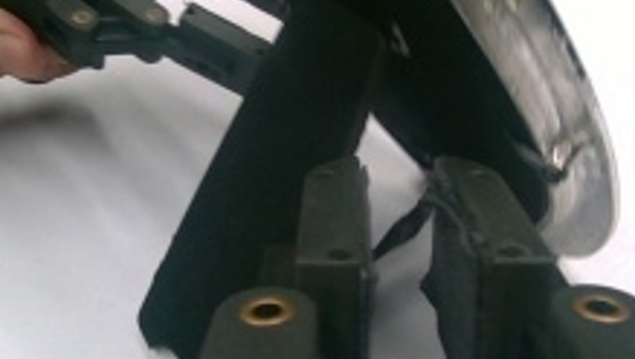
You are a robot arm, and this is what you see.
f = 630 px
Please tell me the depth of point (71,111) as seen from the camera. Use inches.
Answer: about 12.1 inches
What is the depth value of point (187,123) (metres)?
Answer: about 0.294 metres
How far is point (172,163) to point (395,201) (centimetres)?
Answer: about 9.8 centimetres
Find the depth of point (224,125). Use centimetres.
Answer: about 29.1 centimetres
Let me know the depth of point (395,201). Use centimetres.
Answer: about 24.4 centimetres
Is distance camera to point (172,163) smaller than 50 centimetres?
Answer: yes
